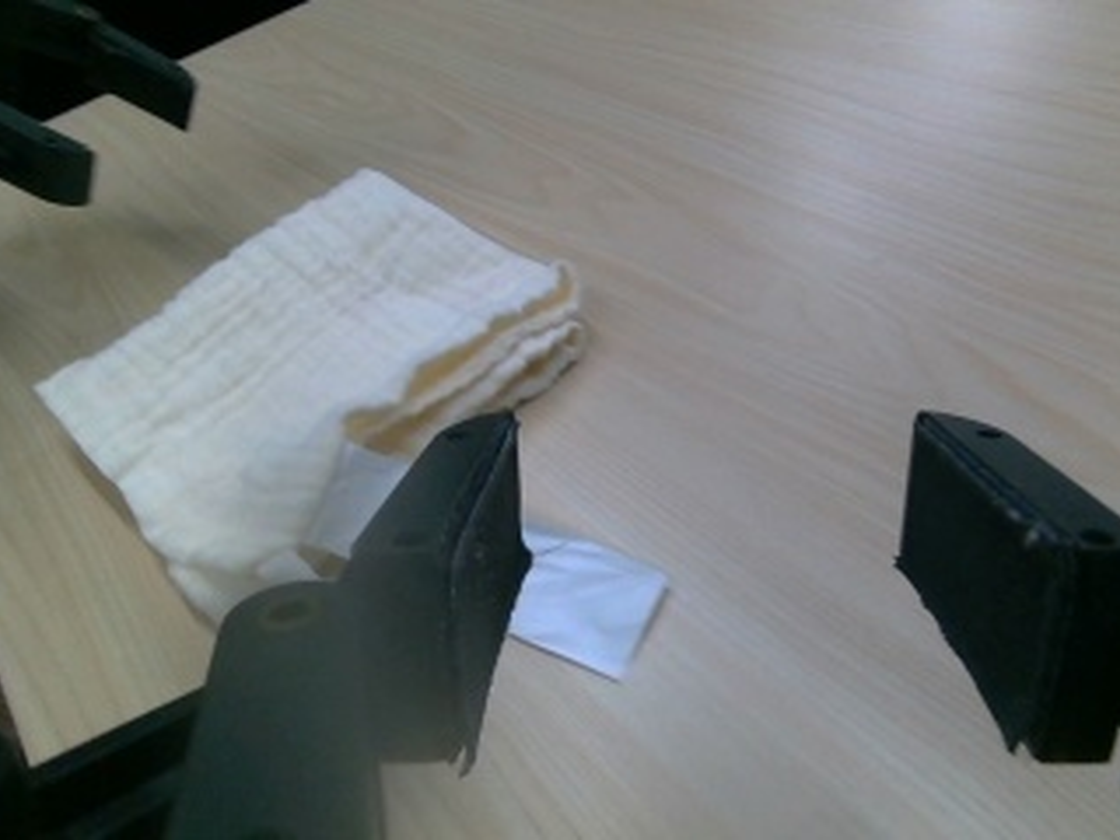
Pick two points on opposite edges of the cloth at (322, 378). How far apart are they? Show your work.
Physical size ≈ 14.1 cm
Edges: (130, 511), (510, 249)
Apparent size = √((510 - 130)² + (511 - 249)²) = 462 px
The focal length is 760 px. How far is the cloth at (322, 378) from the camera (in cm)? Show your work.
Depth = focal length · physical size / apparent size = 760 · 14.1 / 462 = 23.2 cm
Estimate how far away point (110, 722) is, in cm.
19.4
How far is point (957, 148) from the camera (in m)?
0.30
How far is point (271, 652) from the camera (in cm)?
6.2
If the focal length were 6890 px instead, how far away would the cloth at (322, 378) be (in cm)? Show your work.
Depth = focal length · physical size / apparent size = 6890 · 14.1 / 462 = 210.3 cm
